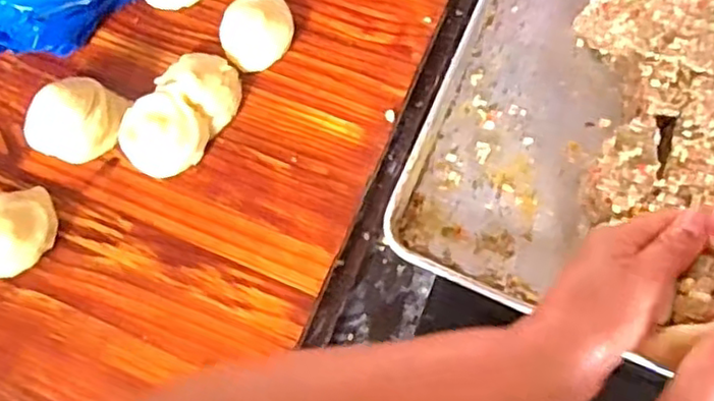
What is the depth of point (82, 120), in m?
0.628
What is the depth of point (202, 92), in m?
0.648
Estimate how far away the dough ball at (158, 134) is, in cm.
64.8
